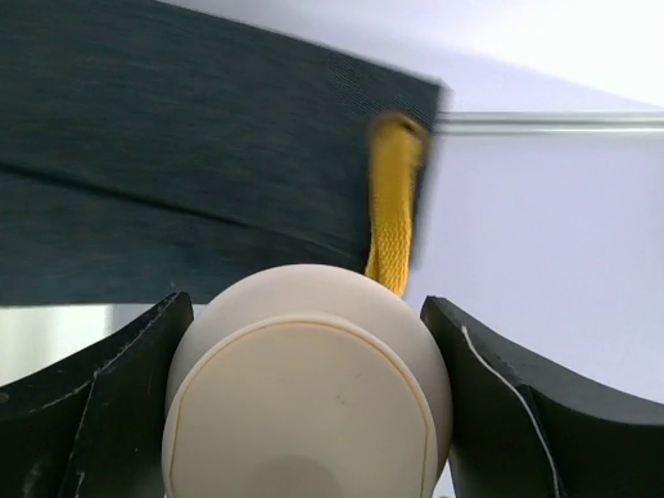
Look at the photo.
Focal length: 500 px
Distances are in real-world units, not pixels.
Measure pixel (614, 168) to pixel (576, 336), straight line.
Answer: 281 millimetres
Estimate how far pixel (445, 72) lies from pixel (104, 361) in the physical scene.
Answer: 673 millimetres
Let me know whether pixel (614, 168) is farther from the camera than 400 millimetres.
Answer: Yes
